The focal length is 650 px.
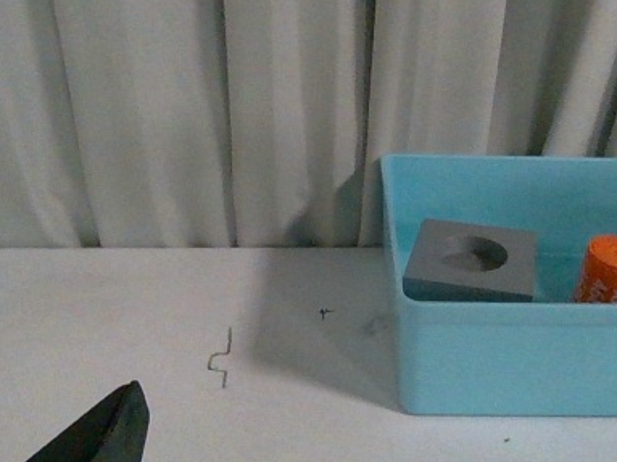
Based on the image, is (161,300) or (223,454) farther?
(161,300)

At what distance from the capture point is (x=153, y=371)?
491 mm

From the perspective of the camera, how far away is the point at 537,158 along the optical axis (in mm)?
567

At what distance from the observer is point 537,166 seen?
1.873 ft

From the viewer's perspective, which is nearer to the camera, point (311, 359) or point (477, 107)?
point (311, 359)

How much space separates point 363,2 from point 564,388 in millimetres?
331

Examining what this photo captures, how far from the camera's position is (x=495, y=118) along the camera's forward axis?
570 millimetres

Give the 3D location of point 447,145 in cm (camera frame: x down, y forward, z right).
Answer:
(-7.6, 57.0, 12.3)

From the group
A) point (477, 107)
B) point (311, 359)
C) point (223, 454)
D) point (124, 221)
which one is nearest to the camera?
point (223, 454)

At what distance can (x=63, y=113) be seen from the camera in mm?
575

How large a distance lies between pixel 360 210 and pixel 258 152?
0.367ft

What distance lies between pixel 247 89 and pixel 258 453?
0.295 m

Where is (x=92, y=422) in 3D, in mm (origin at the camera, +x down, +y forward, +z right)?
(26, 87, -29)

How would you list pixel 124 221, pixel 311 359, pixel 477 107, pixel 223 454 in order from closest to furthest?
pixel 223 454 → pixel 311 359 → pixel 477 107 → pixel 124 221

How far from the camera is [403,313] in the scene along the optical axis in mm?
399

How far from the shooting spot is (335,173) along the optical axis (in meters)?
0.594

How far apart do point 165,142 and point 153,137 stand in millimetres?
10

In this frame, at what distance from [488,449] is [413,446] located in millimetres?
51

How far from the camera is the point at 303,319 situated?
54.2cm

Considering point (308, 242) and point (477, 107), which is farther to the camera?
point (308, 242)

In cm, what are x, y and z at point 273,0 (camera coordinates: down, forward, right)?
(-17.8, 50.6, -2.7)

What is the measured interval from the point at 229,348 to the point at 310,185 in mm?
175

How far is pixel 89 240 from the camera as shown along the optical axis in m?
0.647
